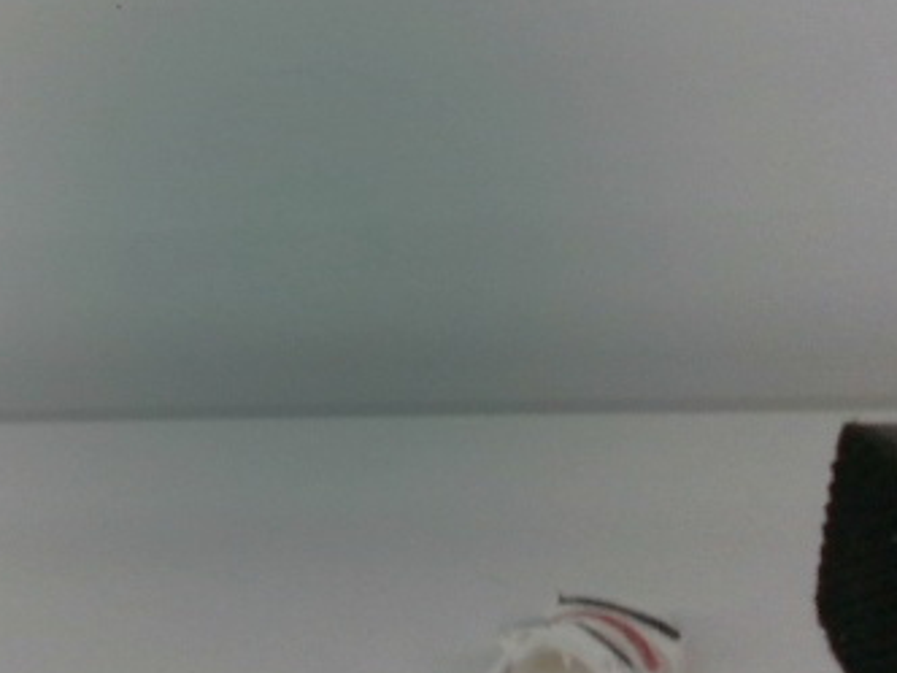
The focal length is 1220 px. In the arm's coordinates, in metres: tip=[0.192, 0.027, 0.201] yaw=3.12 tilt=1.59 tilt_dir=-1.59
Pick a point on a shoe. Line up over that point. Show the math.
Shoe: at (593, 668)
Spot straight below the gripper: below the image
Gap right in the image ≈ 0.082 m
Gap up in the image ≈ 0.206 m
Image right, in the arm's axes = (cos(yaw), sin(yaw)) = (cos(3.12), sin(3.12)) = (-1.000, 0.022)
Image up, in the arm's axes = (-sin(yaw), cos(yaw)) = (-0.022, -1.000)
Move = gap right * image right + gap up * image up = 0.082 * (-1.000, 0.022) + 0.206 * (-0.022, -1.000) = (-0.087, -0.204) m
Goal = tip + move = (0.192, 0.027) + (-0.087, -0.204) = (0.105, -0.177) m
Length of the move = sqrt((-0.087)^2 + (-0.204)^2) = 0.222 m
Already lined up (within 0.02 m)? 0.222 >= 0.02, so no
